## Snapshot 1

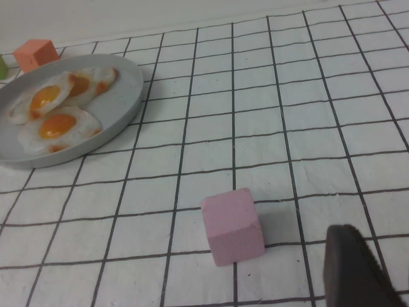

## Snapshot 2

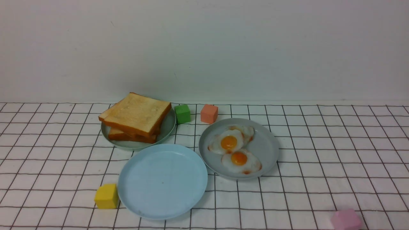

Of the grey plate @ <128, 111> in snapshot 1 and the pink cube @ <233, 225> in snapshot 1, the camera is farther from the grey plate.
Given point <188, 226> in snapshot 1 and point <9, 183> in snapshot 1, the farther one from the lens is point <9, 183> in snapshot 1.
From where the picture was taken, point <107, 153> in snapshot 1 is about 37.6 centimetres away.
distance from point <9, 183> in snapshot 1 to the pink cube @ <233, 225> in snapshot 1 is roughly 24.0 centimetres
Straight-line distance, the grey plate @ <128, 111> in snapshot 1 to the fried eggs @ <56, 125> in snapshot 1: 8.3 centimetres.
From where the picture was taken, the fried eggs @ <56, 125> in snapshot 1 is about 41.1 centimetres away.
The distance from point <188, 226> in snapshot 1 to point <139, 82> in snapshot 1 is 20.9 centimetres.
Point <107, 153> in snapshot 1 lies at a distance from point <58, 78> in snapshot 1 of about 14.3 centimetres.
